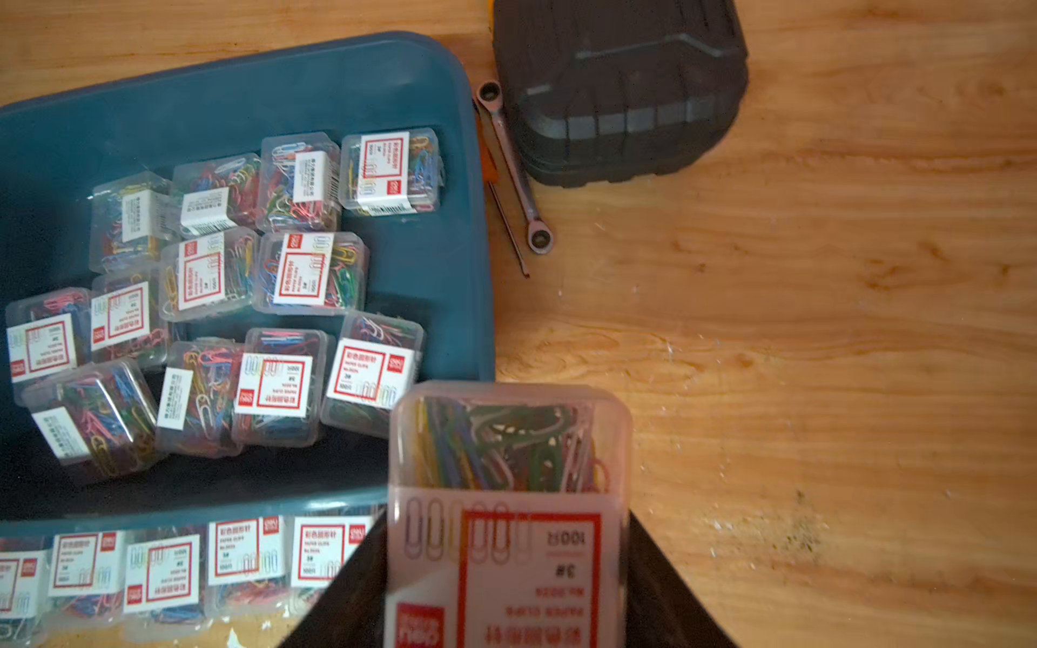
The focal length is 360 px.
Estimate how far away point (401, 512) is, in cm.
7.3
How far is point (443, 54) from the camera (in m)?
0.211
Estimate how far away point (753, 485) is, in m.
0.222
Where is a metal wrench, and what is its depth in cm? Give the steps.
Location: (538, 235)
Endpoints: (484, 82), (545, 253)
Apparent span = √((545 - 484)² + (253 - 82)²) = 182 px
Physical span ≈ 13.9 cm
Depth = focal length · physical span / apparent span = 360 · 13.9 / 182 = 27.5 cm
